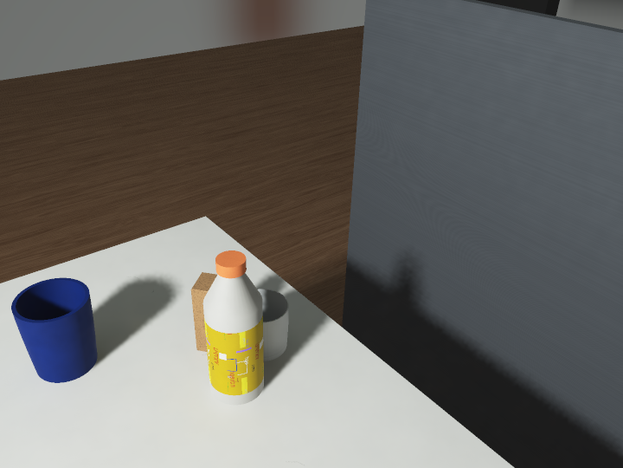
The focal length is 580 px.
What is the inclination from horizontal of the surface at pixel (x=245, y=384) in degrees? 90
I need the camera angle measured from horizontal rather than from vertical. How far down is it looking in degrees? 32
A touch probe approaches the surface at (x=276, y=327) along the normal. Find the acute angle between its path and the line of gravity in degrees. 89
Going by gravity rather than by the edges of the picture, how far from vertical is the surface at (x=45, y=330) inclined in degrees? 2
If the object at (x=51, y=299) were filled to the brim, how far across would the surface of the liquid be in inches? 2.8
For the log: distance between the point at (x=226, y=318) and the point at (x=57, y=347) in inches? 7.9
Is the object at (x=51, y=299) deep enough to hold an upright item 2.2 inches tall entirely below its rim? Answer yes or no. yes
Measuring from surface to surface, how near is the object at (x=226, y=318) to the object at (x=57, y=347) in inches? 5.3
